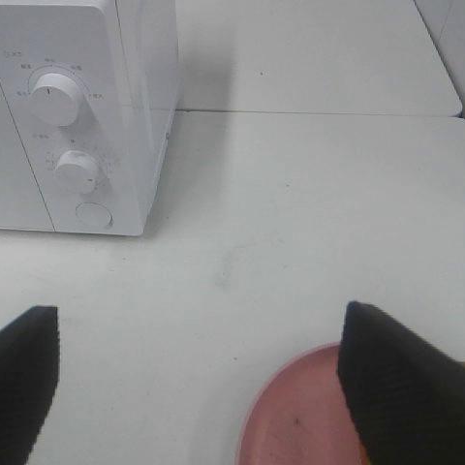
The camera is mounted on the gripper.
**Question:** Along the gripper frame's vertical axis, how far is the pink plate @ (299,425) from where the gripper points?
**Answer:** In the tool frame, the up-or-down offset from the tool line to the pink plate is 212 mm down.

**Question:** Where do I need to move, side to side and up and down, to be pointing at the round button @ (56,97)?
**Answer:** Depth aside, aligning with the round button @ (56,97) needs a move of 101 mm to the left and 25 mm up.

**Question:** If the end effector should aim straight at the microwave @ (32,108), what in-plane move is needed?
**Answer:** Along its own axes, the gripper should go toward the microwave by 122 mm to the left and 15 mm up.

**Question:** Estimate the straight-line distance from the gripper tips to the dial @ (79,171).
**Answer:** The dial @ (79,171) is located 318 mm from the end effector's fingertips.

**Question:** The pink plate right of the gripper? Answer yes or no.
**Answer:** Yes.

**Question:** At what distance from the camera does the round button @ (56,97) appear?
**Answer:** The distance from the camera to the round button @ (56,97) is 362 mm.

